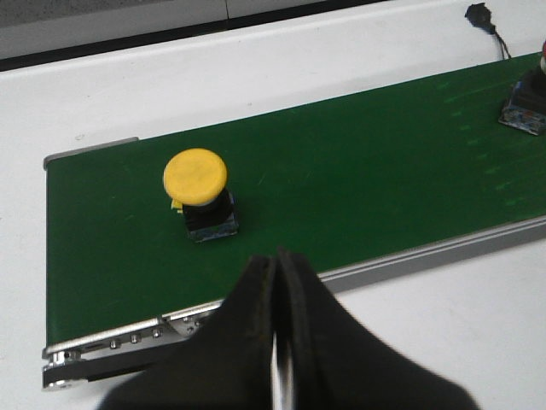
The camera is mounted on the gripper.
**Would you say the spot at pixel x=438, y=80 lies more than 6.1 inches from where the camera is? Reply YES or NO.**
YES

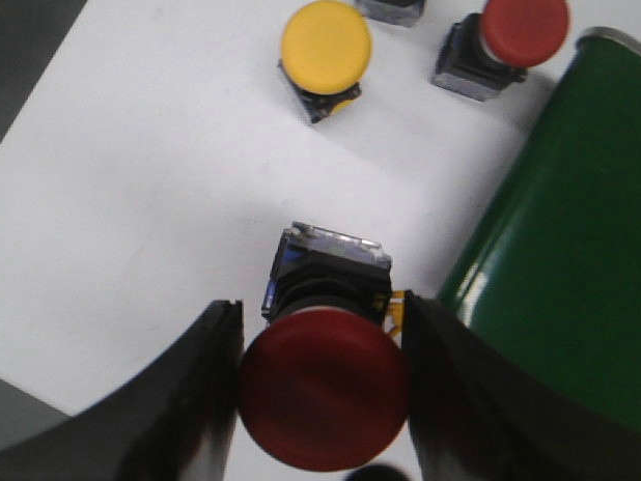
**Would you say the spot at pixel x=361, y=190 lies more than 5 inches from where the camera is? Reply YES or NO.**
YES

